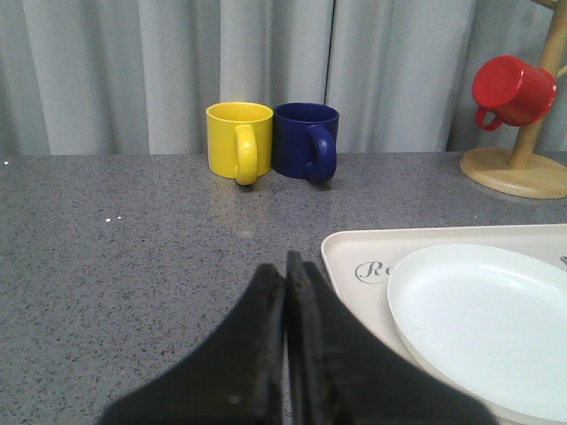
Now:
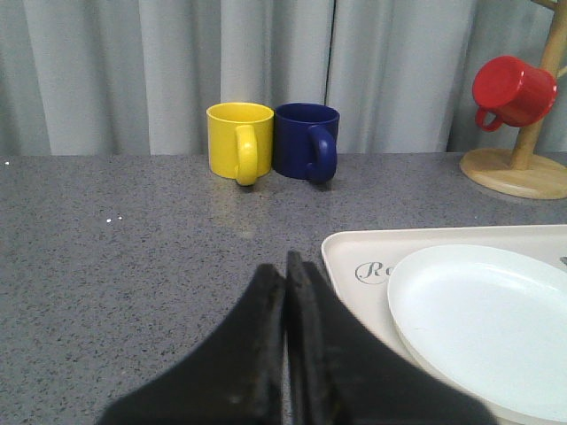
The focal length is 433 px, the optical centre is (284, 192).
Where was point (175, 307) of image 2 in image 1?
[175, 307]
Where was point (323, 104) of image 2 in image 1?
[323, 103]
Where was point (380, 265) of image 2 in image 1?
[380, 264]
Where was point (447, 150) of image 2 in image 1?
[447, 149]
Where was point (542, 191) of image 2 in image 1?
[542, 191]
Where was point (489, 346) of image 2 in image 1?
[489, 345]
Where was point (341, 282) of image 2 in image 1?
[341, 282]
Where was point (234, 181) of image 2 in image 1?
[233, 180]
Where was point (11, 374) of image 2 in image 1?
[10, 374]
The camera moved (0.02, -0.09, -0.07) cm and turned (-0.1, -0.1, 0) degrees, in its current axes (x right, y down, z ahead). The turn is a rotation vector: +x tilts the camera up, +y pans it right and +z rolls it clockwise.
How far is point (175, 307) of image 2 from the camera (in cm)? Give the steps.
Same point in image 1: (175, 307)
Lens distortion: small
Without the rotation = (175, 307) rotated by (0.1, 0.1, 0) degrees = (176, 306)
Disparity in x = 176 - 175 = 1 px, too small to triangulate
Depth: about 36.0 cm
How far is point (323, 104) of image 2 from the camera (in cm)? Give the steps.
Same point in image 1: (323, 103)
Lens distortion: small
Without the rotation = (323, 103) rotated by (0.1, 0.1, 0) degrees = (324, 102)
Disparity in y = 102 - 104 = -2 px, too small to triangulate
Depth: about 64.3 cm
